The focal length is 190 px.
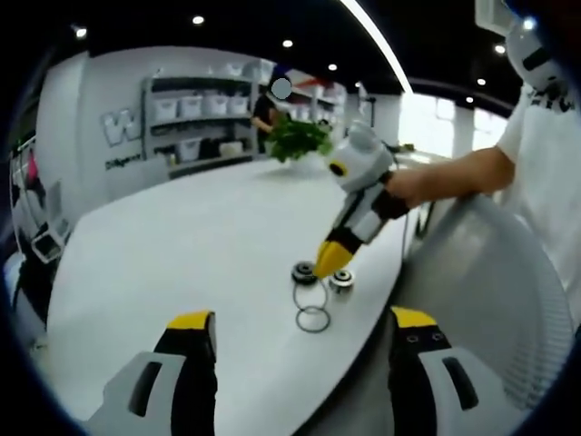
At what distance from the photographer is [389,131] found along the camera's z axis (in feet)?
13.384

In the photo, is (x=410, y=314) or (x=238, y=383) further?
(x=238, y=383)

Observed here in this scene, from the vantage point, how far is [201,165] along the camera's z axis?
93.83 inches

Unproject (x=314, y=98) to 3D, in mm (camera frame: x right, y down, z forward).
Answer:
(322, -2254, 2956)

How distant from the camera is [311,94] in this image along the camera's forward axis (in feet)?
9.663

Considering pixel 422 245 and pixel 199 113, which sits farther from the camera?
pixel 199 113

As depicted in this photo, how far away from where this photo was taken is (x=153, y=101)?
4.319 ft

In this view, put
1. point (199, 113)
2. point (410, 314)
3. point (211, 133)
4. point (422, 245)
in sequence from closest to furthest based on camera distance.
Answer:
1. point (410, 314)
2. point (422, 245)
3. point (199, 113)
4. point (211, 133)

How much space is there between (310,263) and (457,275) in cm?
22.5

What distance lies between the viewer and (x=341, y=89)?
3.639 meters

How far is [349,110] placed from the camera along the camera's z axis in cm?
441.6

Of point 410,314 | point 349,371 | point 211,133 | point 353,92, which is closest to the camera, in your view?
point 410,314

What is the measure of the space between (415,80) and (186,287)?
16.449 ft

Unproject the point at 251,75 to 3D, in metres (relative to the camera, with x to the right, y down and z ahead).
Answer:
(-0.629, -2.032, 2.036)

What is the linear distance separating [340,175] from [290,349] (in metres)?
0.224

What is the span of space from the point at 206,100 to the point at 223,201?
1.917 meters

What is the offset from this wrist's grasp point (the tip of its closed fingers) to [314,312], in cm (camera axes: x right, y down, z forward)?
(2.1, 6.4, 13.0)

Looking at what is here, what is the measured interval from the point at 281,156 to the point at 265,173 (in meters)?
0.148

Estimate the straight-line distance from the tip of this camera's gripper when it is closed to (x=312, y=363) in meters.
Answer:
0.118

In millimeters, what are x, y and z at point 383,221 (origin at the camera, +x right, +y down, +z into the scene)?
(107, -3, 221)

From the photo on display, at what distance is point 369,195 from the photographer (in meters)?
0.216

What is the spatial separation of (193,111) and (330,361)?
2.397 metres

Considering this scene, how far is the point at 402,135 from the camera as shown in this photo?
12.850ft

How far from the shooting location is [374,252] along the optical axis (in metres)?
0.369

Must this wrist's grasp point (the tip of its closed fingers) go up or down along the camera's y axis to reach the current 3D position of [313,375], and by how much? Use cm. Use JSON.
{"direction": "down", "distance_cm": 10.7}

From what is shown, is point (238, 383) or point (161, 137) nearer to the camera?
point (238, 383)

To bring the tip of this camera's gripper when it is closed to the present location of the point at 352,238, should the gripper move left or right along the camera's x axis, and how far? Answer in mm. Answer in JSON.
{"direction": "right", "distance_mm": 59}
